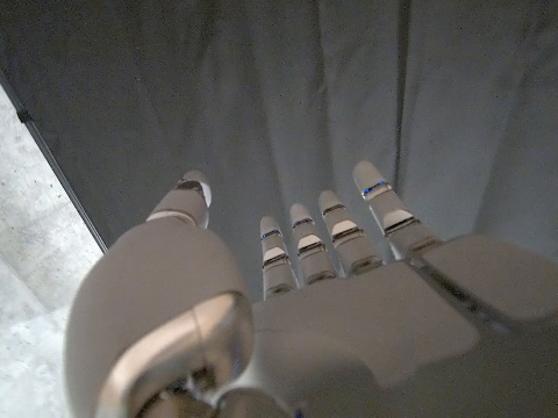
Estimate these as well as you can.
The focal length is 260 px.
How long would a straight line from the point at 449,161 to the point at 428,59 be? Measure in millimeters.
roughly 114 mm

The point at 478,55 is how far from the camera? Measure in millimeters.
roughly 293 mm

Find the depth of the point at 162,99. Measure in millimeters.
roughly 375 mm

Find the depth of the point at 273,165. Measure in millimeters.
roughly 400 mm

